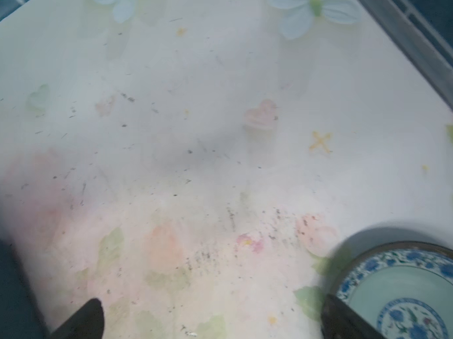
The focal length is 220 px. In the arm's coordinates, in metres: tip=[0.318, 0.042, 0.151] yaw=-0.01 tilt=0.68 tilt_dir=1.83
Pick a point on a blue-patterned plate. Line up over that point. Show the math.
Blue-patterned plate: at (426, 301)
Where the gripper would land: (235, 259)
Gap right in the picture ≈ 0.167 m
Gap up in the picture ≈ -0.030 m
Picture right, in the arm's axes = (cos(yaw), sin(yaw)) = (cos(-0.01), sin(-0.01)) = (1.000, -0.010)
Picture up, in the arm's axes = (-sin(yaw), cos(yaw)) = (0.010, 1.000)
Move = gap right × picture right + gap up × picture up = 0.167 × (1.000, -0.010) + (-0.030) × (0.010, 1.000) = (0.167, -0.032) m
Target = tip + move = (0.318, 0.042) + (0.167, -0.032) = (0.485, 0.010) m
Distance to move = √(0.167² + (-0.032)²) = 0.170 m
Lined up before the move (within 0.02 m)? 0.170 ≥ 0.02, so no
